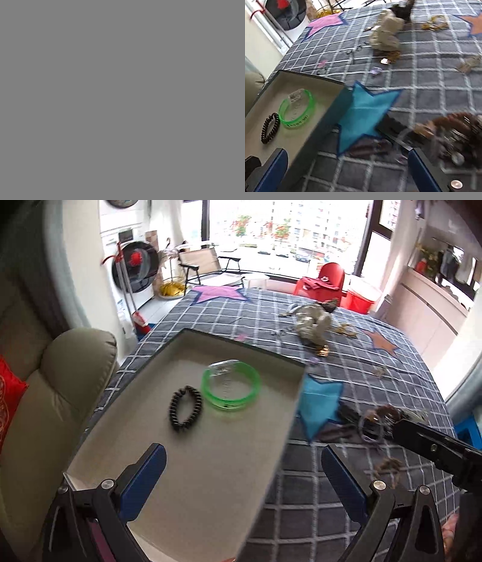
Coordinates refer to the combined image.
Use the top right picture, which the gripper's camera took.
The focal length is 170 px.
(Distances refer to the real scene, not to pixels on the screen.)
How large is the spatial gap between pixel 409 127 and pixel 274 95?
30.3cm

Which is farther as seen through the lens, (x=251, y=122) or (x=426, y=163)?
(x=251, y=122)

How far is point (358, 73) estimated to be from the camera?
12.04 inches

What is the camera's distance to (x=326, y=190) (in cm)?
18.9

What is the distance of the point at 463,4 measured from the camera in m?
0.351

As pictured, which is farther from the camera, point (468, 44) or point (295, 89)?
point (295, 89)

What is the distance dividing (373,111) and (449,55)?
167 millimetres

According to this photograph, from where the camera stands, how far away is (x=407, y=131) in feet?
0.655

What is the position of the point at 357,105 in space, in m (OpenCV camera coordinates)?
(-0.009, 0.014, 0.261)

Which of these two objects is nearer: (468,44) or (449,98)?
(449,98)

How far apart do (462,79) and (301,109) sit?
278mm

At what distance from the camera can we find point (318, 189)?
193 millimetres

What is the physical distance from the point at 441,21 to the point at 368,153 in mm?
320

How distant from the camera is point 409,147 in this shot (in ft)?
0.615

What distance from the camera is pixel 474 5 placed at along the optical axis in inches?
13.33

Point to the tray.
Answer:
[308,137]

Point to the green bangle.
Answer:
(296, 109)

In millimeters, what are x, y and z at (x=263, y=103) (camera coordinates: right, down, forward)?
(-226, 15, 332)

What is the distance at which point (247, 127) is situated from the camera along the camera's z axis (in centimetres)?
30.7
